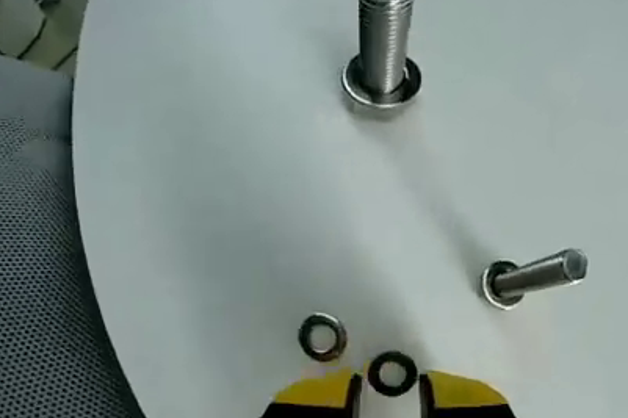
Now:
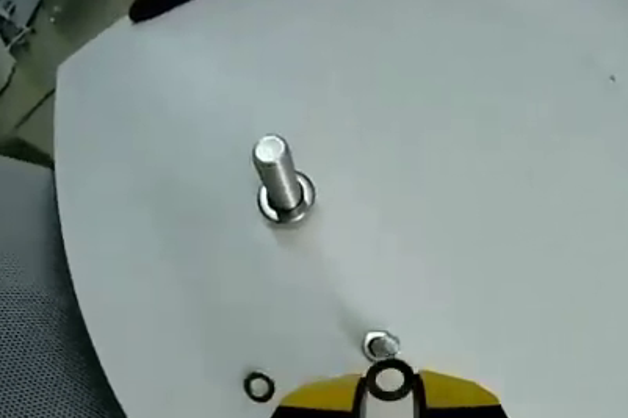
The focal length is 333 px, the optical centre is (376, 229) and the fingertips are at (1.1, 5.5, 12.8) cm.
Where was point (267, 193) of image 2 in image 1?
[357, 69]
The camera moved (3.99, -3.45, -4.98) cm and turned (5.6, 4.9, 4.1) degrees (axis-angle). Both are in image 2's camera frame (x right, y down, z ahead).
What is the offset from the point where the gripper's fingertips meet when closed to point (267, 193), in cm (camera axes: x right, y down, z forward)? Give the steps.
Match in image 1: (357, 69)
Lens distortion: too large to triangulate
Estimated depth: about 19.7 cm
Right of the camera: about -6.8 cm
Down from the camera: about -2.2 cm
From the fingertips = (right, down, depth) - fingertips = (-6.8, -2.2, 19.7) - (1.1, 5.5, 12.8) = (-7.9, -7.7, 6.9) cm
If I closed now, would that point be between the fingertips? no
